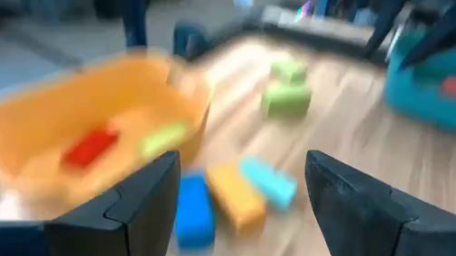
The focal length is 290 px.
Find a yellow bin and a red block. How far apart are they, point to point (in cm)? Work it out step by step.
Yellow bin: pixel (138, 94), depth ≈ 38.1 cm
Red block: pixel (92, 146), depth ≈ 32.0 cm
Gap across the image ≈ 7.0 cm
Depth gap = 38.1 - 32.0 = 6.1 cm
Straight-line distance = sqrt(gap across the image^2 + depth gap^2) = sqrt(7.0^2 + 6.1^2) = 9.3 cm
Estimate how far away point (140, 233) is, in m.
0.066
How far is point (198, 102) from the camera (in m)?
0.331
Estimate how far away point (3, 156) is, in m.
0.271
